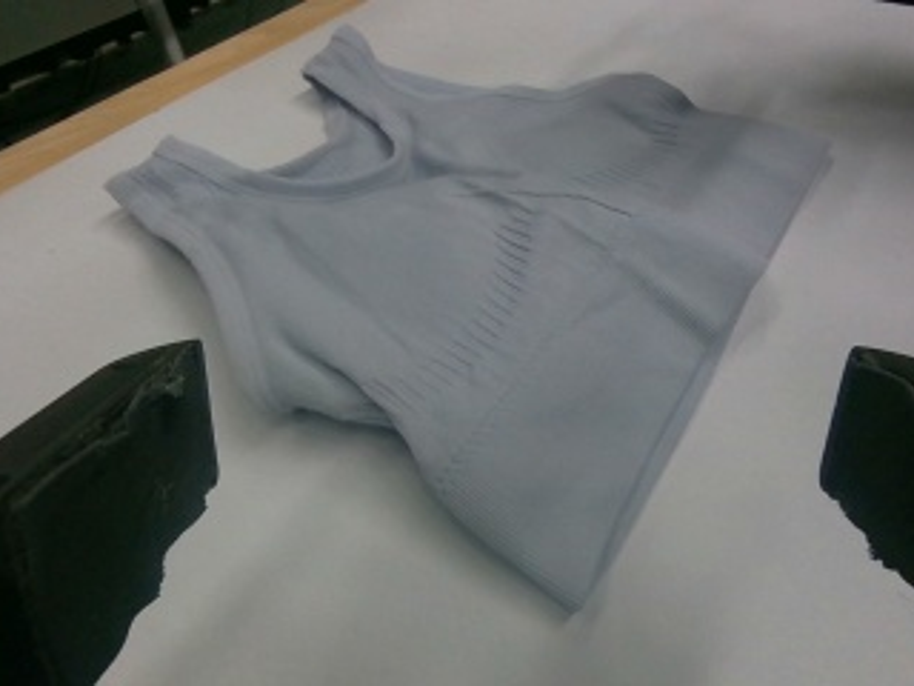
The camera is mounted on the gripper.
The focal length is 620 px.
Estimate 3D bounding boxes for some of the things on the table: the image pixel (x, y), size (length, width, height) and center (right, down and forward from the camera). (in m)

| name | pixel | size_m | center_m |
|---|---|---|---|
| gray tank top | [538, 290] | [0.303, 0.296, 0.041] | [-0.004, -0.079, 0.316] |

